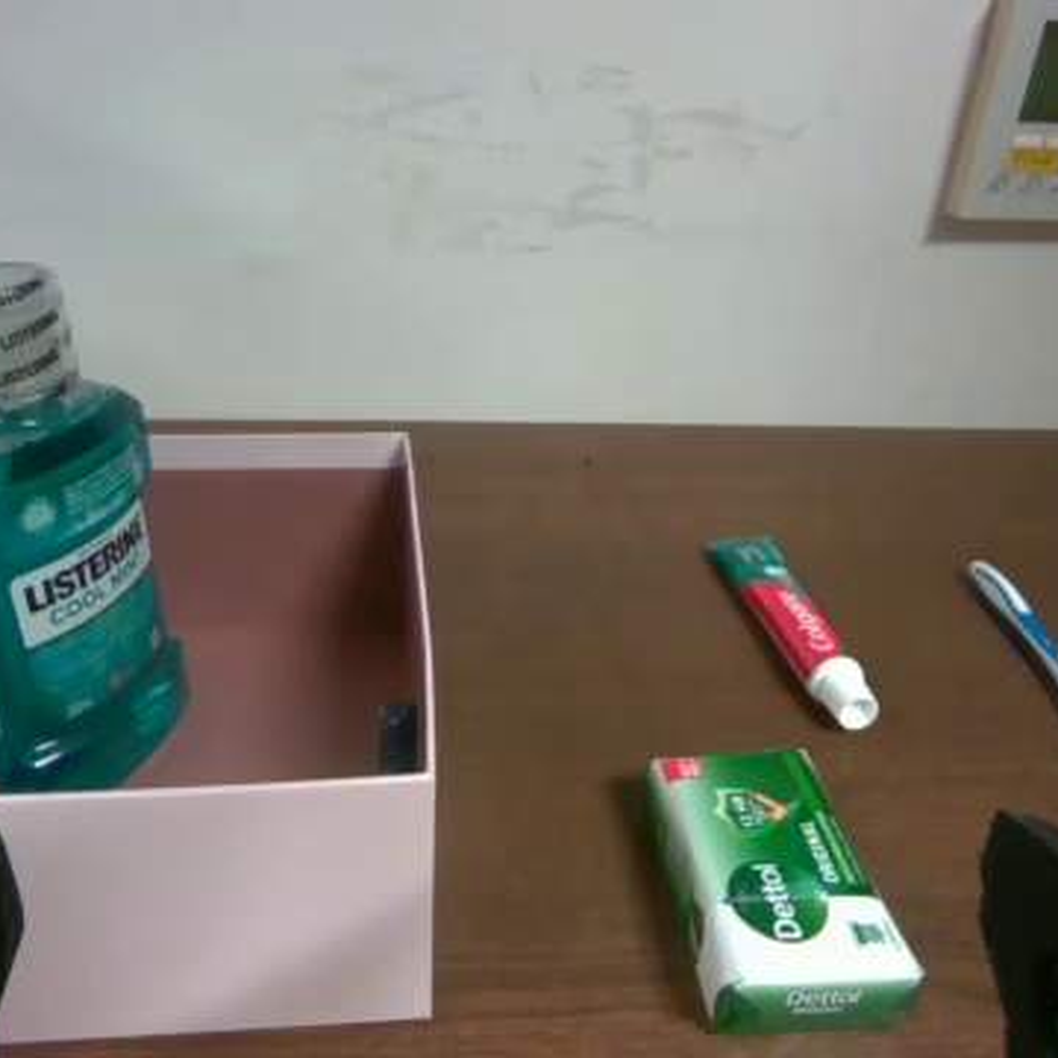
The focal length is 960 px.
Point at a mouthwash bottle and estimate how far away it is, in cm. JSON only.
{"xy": [27, 480], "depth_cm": 26.2}
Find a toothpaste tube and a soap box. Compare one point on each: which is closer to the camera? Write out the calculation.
Toothpaste tube: pixel (747, 556), depth ≈ 46.4 cm
Soap box: pixel (797, 944), depth ≈ 25.5 cm
Comparison: 25.5 < 46.4
Closer: soap box
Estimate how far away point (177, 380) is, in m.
0.610
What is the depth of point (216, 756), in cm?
35.0
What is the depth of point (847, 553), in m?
0.498
